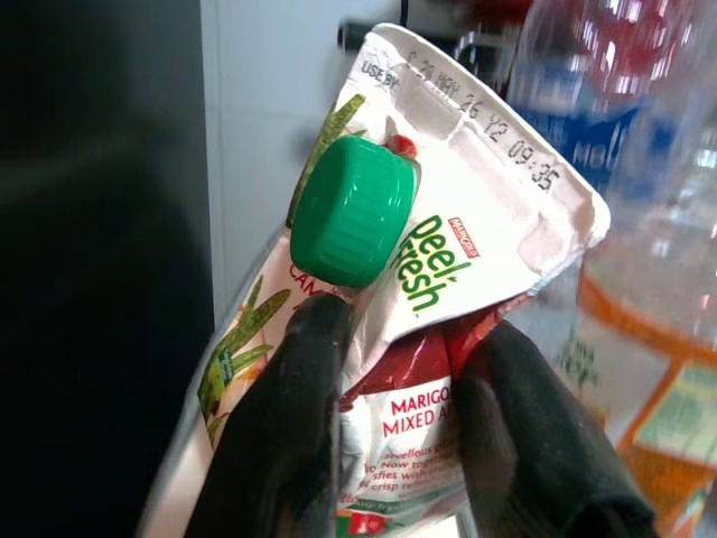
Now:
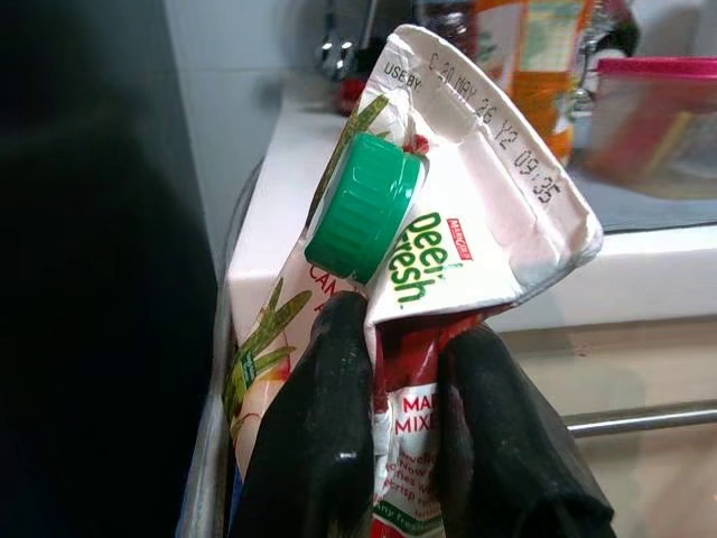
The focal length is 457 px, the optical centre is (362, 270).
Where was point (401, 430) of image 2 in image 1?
moved
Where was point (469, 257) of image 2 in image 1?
moved
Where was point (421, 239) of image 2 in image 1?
moved
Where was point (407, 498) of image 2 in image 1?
moved
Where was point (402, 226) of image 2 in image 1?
moved
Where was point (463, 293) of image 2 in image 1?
moved
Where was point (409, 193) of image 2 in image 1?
moved
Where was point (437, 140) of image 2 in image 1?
moved
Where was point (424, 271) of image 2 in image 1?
moved
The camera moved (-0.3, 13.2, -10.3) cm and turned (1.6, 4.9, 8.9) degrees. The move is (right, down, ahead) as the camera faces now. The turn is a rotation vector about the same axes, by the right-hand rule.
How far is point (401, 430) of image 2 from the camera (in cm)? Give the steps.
In image 1: it moved, so can't triangulate
Depth: about 7.2 cm
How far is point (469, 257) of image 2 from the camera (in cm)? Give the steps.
In image 1: it moved, so can't triangulate
Depth: about 7.7 cm
